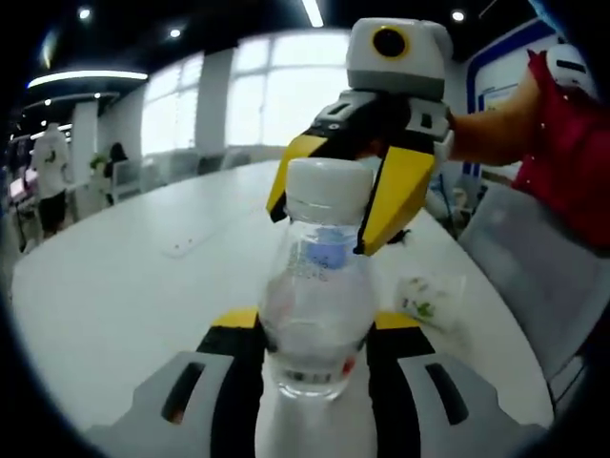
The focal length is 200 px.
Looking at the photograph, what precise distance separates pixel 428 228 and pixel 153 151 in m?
4.431

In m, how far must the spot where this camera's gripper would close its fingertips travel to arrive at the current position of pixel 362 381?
0.104

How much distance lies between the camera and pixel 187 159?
2089 millimetres

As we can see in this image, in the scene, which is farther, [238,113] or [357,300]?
[238,113]

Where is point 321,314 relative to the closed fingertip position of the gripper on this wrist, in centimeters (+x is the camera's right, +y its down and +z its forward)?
(0.6, -1.6, -5.2)

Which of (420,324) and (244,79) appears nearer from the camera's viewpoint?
(420,324)

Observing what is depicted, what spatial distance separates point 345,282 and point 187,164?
2.694 meters

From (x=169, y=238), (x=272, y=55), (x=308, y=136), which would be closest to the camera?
(x=308, y=136)

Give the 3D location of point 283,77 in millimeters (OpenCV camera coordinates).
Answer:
(-406, -1999, 2214)

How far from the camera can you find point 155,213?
47.4 cm

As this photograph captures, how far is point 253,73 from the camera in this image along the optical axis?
2.232 m

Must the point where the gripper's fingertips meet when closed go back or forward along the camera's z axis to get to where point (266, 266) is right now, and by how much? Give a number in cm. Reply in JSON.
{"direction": "forward", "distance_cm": 18.2}

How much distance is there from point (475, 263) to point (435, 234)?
158mm

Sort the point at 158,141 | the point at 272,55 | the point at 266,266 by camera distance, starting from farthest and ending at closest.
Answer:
the point at 158,141 > the point at 272,55 > the point at 266,266

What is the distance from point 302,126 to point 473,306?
2.658 m

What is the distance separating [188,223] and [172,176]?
6.944 ft

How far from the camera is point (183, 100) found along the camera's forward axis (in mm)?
2472

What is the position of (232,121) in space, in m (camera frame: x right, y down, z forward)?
(-1.195, -1.511, 2.532)

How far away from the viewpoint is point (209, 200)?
614 mm

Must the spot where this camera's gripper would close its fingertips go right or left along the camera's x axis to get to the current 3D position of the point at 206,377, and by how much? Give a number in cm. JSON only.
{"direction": "left", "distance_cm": 3.3}

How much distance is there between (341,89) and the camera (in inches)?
85.44

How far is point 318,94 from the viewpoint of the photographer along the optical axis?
2248mm

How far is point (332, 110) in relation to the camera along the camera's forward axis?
0.121 meters

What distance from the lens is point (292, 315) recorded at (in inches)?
2.93

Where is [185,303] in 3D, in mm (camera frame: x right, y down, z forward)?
(-161, 100, 203)

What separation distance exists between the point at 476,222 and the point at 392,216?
0.503m
